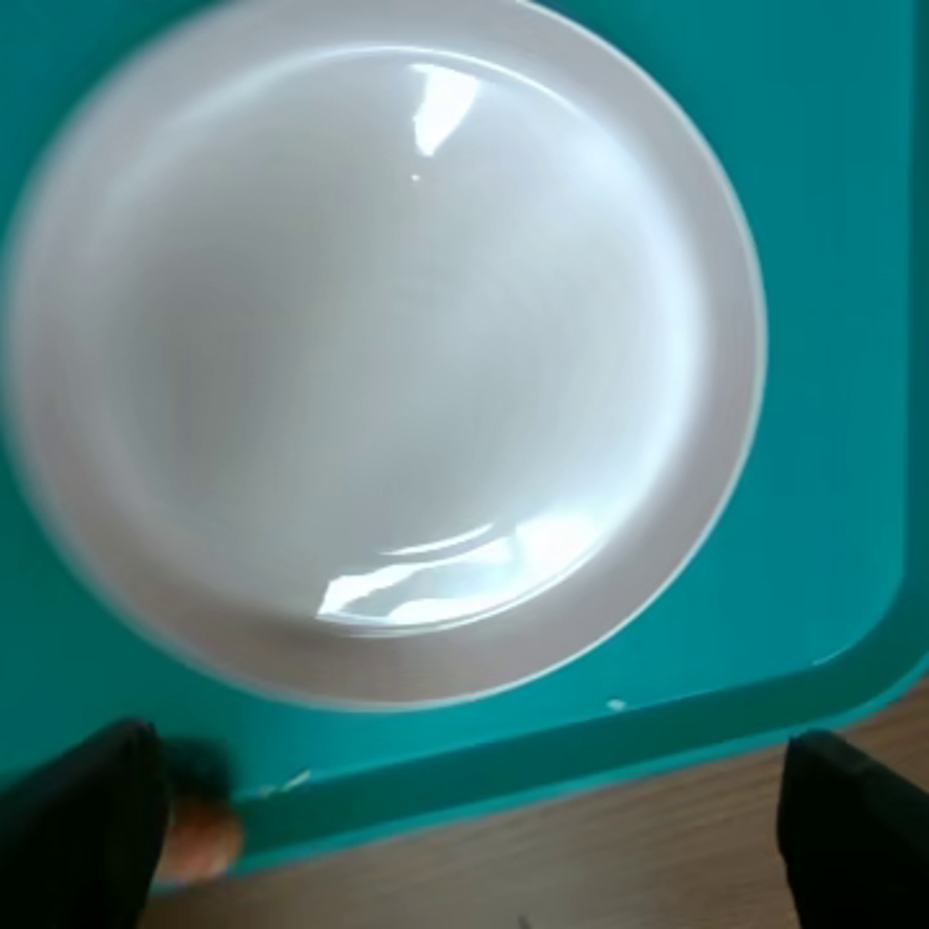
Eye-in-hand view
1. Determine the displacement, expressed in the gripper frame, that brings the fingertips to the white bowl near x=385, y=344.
Move 24 millimeters left, 3 millimeters up and 144 millimeters forward.
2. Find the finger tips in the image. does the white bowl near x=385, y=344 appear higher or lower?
The white bowl near x=385, y=344 is higher in the image.
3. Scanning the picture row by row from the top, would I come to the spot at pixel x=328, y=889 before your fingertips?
No.
